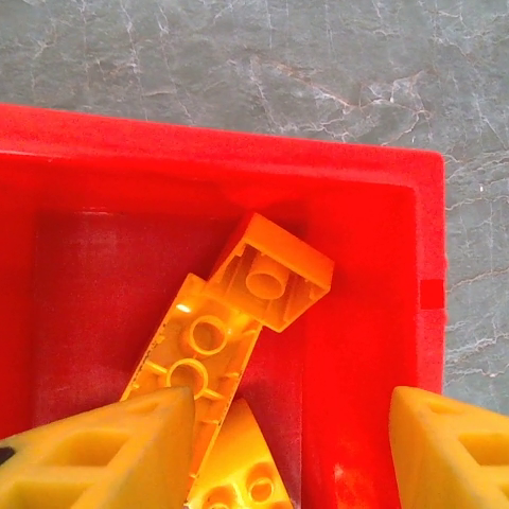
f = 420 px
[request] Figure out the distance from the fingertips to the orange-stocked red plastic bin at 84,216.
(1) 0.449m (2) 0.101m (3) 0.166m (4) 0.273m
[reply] 2
